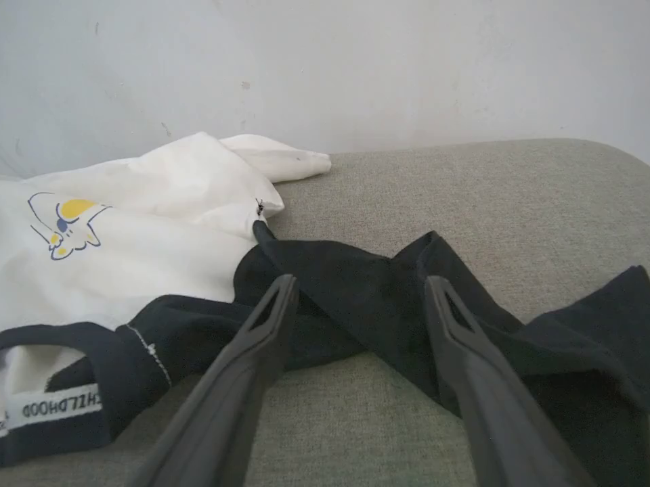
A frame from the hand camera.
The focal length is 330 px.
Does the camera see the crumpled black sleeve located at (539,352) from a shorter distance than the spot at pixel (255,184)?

Yep.

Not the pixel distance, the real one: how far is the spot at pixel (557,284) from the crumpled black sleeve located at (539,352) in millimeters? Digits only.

67

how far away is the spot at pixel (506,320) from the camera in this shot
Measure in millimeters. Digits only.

159

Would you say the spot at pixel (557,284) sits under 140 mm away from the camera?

Nope.

